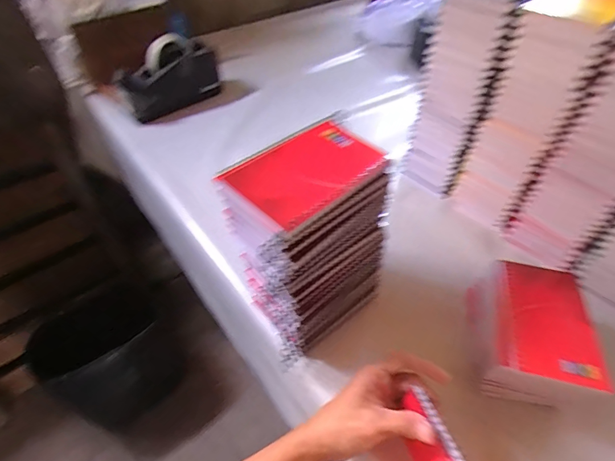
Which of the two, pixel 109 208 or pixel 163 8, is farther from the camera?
pixel 109 208

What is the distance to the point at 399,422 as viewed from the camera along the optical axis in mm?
301

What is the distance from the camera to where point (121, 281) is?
111.1 cm

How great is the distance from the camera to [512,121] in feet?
1.51

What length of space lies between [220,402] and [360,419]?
923mm

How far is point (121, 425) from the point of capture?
101.1 cm

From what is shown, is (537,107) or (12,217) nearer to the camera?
(537,107)

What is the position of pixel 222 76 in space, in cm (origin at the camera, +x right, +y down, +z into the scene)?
(-17.9, -32.6, 79.4)

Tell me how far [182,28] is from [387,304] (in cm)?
81.7

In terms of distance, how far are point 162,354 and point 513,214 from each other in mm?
1016

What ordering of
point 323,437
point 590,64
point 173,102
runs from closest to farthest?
point 323,437, point 590,64, point 173,102

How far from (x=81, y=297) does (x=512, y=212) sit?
1085 mm

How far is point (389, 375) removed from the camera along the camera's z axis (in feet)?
1.10

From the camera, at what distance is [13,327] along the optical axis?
0.97m

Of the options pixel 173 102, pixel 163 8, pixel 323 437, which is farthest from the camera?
pixel 163 8

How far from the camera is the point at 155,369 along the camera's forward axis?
3.588 ft

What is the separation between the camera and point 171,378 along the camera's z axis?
3.631ft

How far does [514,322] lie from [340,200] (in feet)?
0.72

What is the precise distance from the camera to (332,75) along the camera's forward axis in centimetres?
90.9

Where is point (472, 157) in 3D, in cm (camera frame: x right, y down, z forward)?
(23.0, -10.2, 52.3)

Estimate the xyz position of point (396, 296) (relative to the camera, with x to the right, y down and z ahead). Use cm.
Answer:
(11.1, 8.2, 46.7)

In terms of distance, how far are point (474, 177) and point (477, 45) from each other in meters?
0.17
